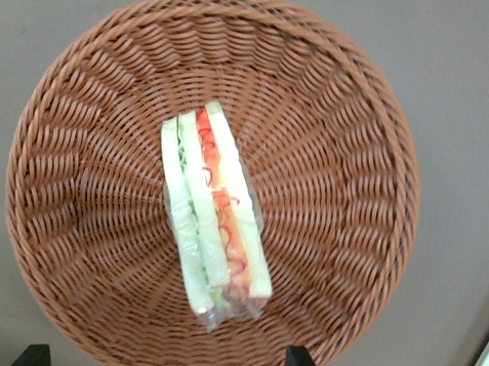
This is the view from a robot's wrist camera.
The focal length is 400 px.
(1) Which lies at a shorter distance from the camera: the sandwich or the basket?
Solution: The sandwich.
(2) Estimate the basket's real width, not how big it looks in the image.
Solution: About 28.6 cm.
